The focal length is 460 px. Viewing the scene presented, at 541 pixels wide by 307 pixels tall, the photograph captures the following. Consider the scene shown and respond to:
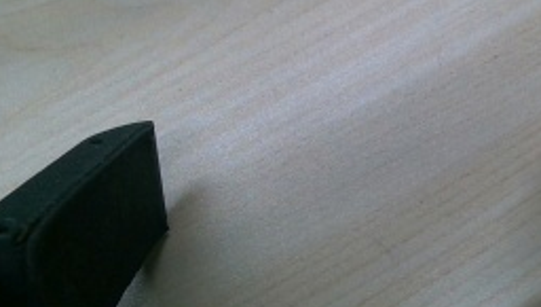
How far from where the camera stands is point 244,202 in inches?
4.24

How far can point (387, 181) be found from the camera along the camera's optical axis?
104 millimetres

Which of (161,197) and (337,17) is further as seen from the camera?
(337,17)

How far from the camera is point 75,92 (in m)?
0.125

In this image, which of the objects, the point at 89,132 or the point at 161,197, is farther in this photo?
the point at 89,132

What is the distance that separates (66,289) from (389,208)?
0.064m

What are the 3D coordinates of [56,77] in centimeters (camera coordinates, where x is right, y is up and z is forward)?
(-5.5, 2.0, 12.7)

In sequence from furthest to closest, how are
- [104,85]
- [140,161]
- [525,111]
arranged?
[104,85]
[525,111]
[140,161]

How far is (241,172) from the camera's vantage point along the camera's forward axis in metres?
0.110

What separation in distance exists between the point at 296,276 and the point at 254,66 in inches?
2.09

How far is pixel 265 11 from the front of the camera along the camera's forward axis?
12.5 cm

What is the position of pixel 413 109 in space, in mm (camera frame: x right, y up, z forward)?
(35, 11, 108)

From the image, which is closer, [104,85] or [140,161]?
[140,161]

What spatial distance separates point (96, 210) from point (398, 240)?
6.1 cm

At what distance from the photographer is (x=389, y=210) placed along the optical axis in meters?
0.101

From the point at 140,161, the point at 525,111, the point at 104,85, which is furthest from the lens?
the point at 104,85

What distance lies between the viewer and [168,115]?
4.65 inches

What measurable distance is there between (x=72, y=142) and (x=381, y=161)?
75mm

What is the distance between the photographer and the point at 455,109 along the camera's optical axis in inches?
4.20

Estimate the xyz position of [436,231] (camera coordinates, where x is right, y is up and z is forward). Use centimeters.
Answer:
(3.7, -1.7, 9.8)

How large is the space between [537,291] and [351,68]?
6.6 centimetres

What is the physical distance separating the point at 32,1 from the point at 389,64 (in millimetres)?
102

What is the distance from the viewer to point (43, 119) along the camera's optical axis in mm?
123
